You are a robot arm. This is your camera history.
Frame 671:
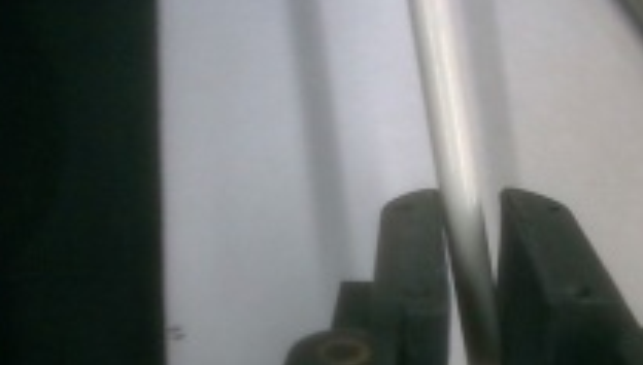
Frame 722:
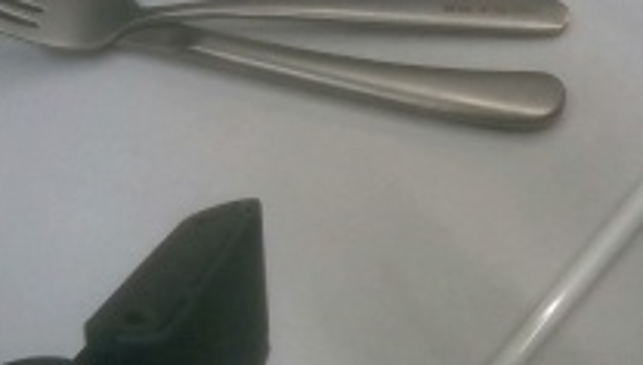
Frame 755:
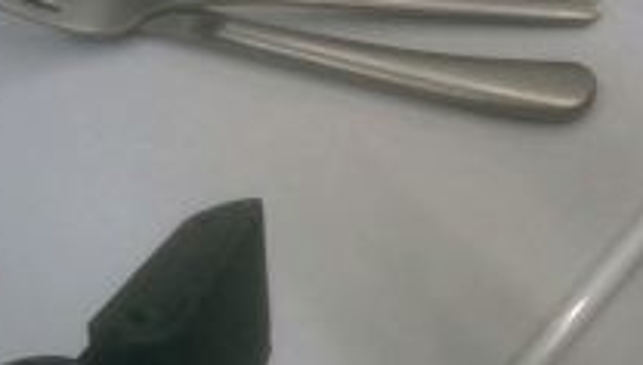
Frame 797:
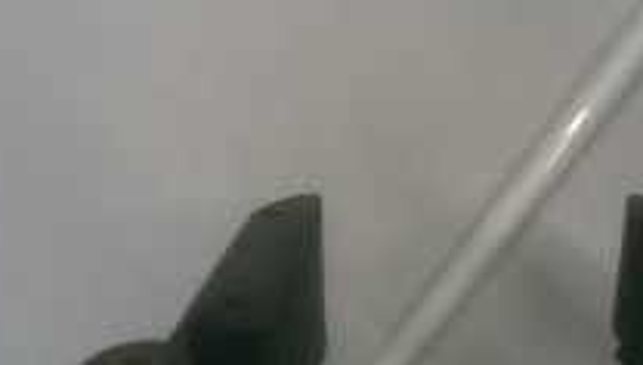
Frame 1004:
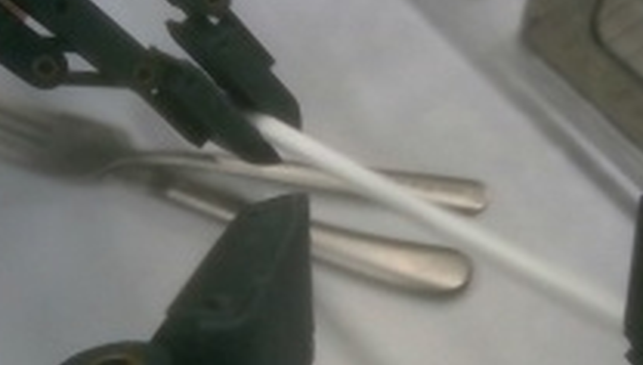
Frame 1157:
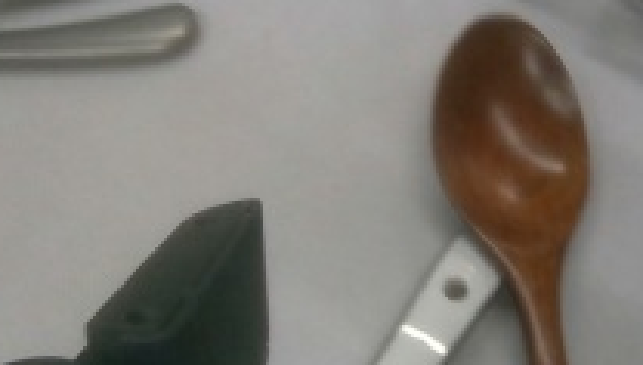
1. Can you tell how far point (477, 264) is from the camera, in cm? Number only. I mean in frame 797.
12.1
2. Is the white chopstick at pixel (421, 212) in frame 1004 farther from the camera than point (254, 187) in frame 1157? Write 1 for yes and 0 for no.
1
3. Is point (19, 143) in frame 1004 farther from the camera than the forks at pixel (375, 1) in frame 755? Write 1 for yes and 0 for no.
1
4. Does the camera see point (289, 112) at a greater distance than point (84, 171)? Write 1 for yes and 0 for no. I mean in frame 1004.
0
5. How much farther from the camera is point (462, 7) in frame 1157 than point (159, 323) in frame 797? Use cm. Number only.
7.8
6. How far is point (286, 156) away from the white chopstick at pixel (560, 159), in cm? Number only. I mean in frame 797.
5.2
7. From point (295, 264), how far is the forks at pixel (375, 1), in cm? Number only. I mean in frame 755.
8.2
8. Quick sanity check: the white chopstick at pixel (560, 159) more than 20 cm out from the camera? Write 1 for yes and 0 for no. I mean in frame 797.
0
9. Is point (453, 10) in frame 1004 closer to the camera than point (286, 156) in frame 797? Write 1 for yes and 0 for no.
0
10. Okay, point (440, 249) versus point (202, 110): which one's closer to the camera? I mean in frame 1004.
point (202, 110)
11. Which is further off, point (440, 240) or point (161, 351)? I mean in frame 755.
point (440, 240)
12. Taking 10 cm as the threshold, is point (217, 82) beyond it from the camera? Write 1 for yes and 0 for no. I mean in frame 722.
1
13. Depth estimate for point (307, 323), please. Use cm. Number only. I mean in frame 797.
8.9
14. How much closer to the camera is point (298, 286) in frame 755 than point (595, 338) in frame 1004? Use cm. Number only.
3.8
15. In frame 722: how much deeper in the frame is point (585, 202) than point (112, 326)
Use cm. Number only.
10.2
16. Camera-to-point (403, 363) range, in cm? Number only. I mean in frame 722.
16.0
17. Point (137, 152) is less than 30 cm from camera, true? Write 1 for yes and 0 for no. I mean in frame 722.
1
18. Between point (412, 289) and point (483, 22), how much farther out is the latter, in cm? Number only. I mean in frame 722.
3.0
